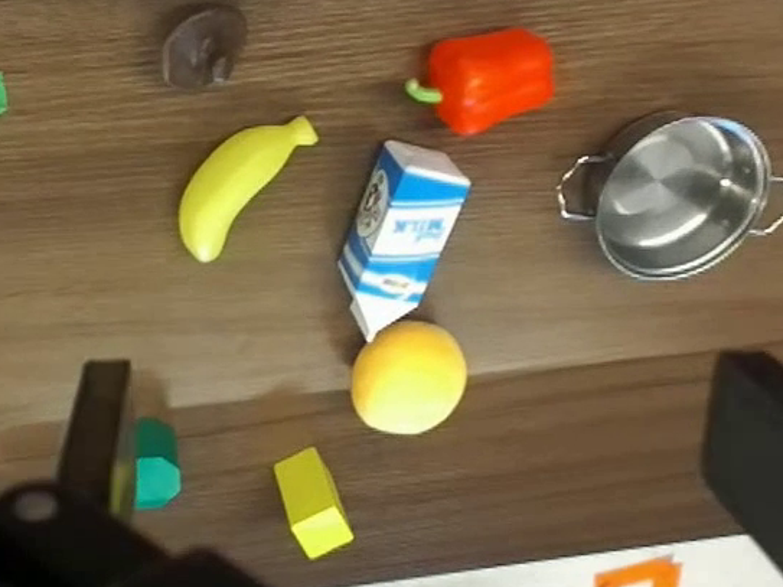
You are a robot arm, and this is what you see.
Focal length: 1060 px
Please report the distance between the lens and the green block near (157, 466).
~648 mm
Check whether the width of the brown toy is under 97 mm. (yes/no)
yes
Find the distance between the red pepper and the camera.
~545 mm
The red pepper — how wide is it in reality?
~50 mm
As seen in the photo, which lies farther from the camera: the yellow block near (312, 501) or the banana?
the yellow block
From where this photo was taken, how far away is the yellow-orange ball?
~642 mm
Determine the physical width of the yellow-orange ball.
~71 mm
